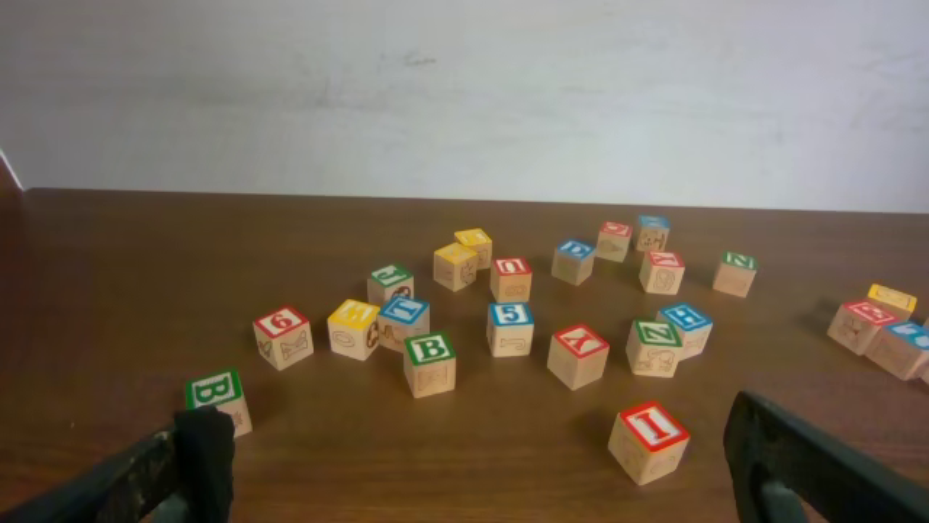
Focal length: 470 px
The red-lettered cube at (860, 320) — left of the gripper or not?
No.
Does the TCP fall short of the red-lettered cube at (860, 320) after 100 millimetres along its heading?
Yes.
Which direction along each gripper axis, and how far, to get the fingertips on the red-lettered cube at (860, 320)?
317 millimetres to the right, 135 millimetres down and 246 millimetres forward.
